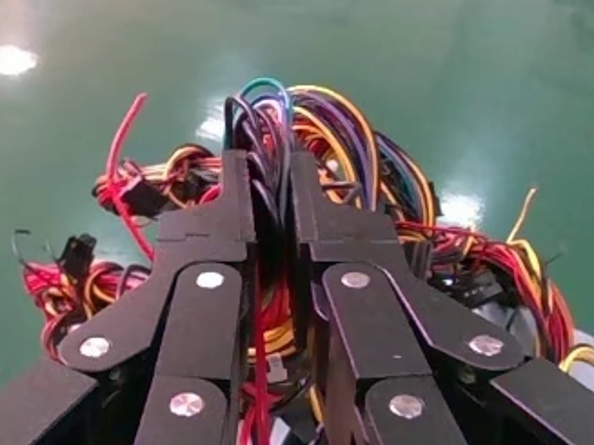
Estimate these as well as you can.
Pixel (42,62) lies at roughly 1.9 metres from the camera.
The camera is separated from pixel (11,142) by 1.7 metres.
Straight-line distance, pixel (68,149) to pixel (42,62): 0.4 metres.
